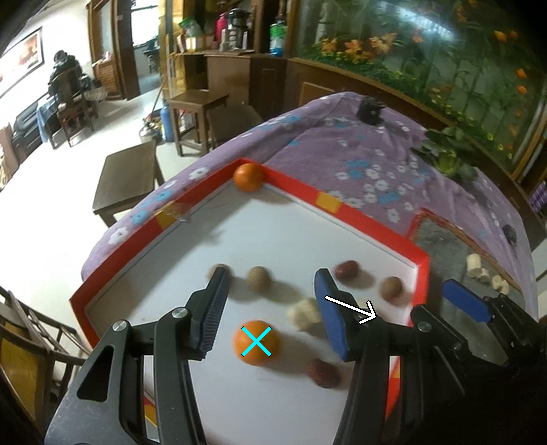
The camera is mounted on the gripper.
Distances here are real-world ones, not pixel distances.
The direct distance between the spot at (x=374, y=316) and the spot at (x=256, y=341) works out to 8 centimetres.
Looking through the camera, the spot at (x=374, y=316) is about 7 centimetres away.
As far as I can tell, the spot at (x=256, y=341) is 12 centimetres from the camera.
